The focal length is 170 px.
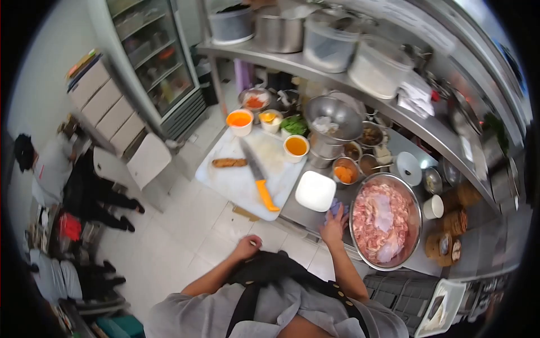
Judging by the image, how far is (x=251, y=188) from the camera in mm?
657

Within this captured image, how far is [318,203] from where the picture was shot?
633 millimetres

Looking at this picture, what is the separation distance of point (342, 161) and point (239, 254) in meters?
0.54

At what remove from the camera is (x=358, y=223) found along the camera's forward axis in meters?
0.56

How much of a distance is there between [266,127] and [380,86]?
0.54 m

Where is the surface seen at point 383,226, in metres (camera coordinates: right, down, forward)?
(0.450, 0.248, 0.558)

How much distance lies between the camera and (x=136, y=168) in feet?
3.59

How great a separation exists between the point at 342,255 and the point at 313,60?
0.54 m

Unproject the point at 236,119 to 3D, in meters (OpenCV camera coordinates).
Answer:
(-0.152, -0.197, 0.739)

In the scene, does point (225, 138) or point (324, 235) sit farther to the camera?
point (225, 138)

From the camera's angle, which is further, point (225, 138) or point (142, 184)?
point (142, 184)

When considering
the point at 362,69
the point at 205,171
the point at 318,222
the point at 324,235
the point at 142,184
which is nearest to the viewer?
the point at 362,69

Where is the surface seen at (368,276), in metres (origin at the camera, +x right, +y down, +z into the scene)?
(0.912, 1.044, 1.190)

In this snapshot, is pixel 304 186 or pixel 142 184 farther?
pixel 142 184

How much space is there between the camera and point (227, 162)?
26.91 inches

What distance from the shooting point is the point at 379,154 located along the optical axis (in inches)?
27.12

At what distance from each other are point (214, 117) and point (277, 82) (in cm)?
131.9

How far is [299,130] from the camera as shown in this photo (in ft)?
2.43

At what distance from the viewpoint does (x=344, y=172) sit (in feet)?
2.42

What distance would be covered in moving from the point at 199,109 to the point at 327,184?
1.49m

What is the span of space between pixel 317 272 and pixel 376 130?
1.20m

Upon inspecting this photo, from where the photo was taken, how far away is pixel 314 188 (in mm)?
657

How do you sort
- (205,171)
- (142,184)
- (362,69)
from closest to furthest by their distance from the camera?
(362,69) < (205,171) < (142,184)
